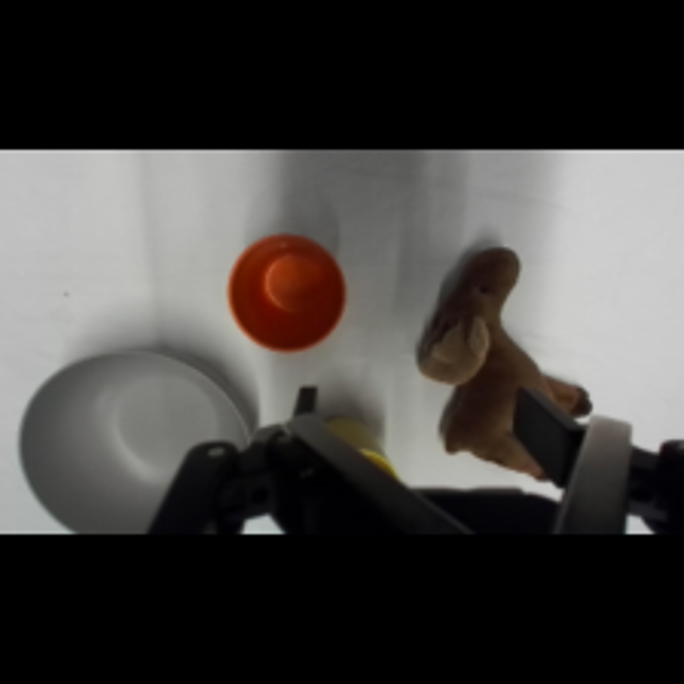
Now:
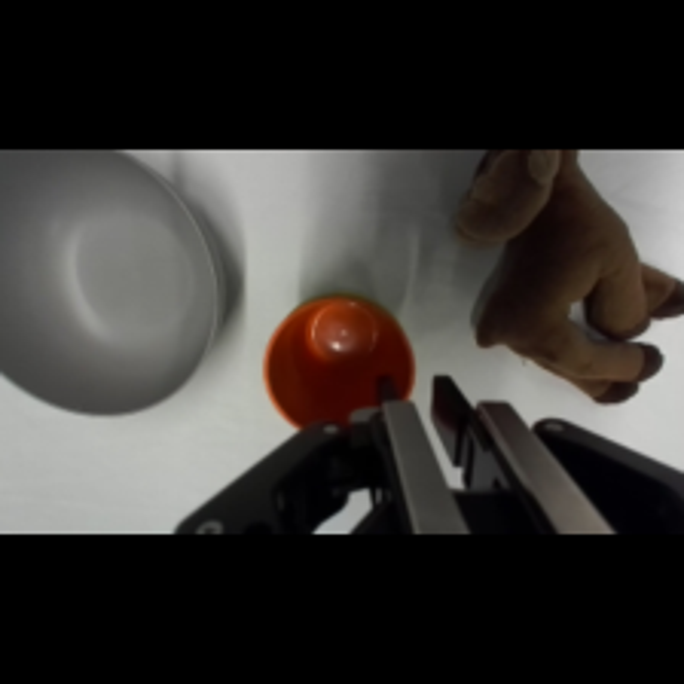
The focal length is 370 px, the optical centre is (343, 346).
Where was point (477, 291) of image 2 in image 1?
[441, 406]
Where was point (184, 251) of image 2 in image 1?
[206, 400]
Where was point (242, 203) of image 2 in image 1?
[253, 359]
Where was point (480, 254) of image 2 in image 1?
[440, 381]
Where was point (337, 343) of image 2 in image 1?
hidden
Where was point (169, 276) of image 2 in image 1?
[193, 419]
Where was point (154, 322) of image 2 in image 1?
[181, 456]
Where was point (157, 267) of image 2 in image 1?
[183, 413]
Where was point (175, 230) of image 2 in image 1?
[198, 385]
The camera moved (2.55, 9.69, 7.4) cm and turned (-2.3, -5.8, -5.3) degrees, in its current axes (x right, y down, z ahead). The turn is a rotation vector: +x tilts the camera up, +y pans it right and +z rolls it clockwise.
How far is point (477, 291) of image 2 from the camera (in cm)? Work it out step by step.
Match in image 1: (441, 406)
Lens distortion: small
Corrected for the turn = (441, 406) rotated by (2.3, 5.8, 5.3) degrees = (476, 403)
Parallax in y = 403 - 291 = 112 px
Pixels from centre = 403 - 346 = 57 px
Depth = (focal length × move down - pixels from centre × move ahead) / parallax = (370 × 9.69 - 57 × 7.4) / 112 = (3585.3 - 421.8) / 112 = 3163.5 / 112 = 28.2 cm
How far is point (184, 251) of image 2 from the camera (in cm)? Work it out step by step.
Match in image 1: (206, 400)
Lens distortion: small
Corrected for the turn = (206, 400) rotated by (2.3, 5.8, 5.3) degrees = (244, 373)
Parallax in y = 373 - 251 = 122 px
Pixels from centre = 373 - 346 = 27 px
Depth = (focal length × move down - pixels from centre × move ahead) / parallax = (370 × 9.69 - 27 × 7.4) / 122 = (3585.3 - 199.8) / 122 = 3385.5 / 122 = 27.8 cm
